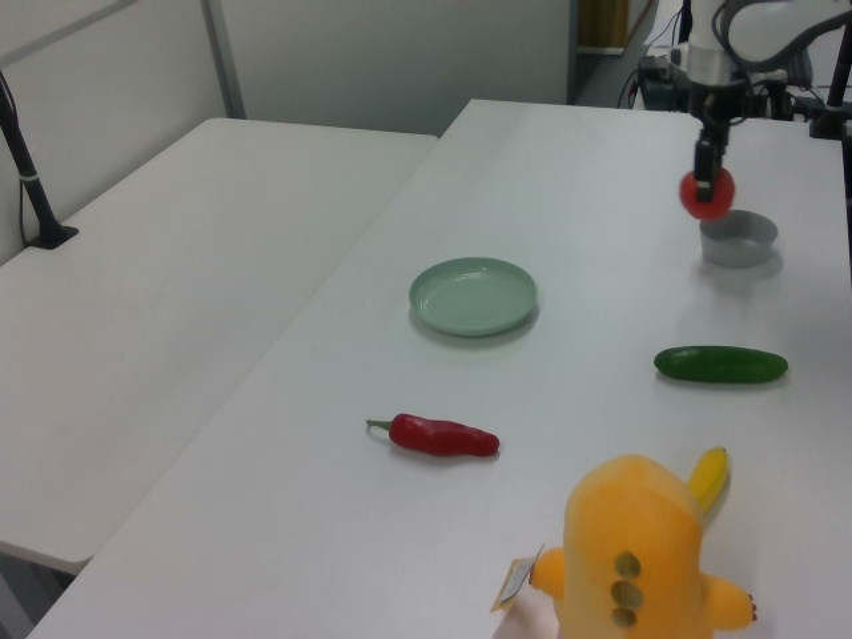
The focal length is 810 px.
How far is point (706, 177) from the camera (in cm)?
116.0
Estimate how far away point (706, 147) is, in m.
1.130
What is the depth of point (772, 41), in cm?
94.0
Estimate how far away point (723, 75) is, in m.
1.089
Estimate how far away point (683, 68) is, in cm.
114.0
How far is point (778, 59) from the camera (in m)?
0.955
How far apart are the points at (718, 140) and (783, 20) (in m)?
0.249
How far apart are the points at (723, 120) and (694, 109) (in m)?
0.043
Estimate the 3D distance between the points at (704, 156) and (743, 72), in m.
0.119
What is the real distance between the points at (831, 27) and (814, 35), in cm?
1.9
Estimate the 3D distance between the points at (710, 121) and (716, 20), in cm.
14.1
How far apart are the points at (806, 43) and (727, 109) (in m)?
0.192
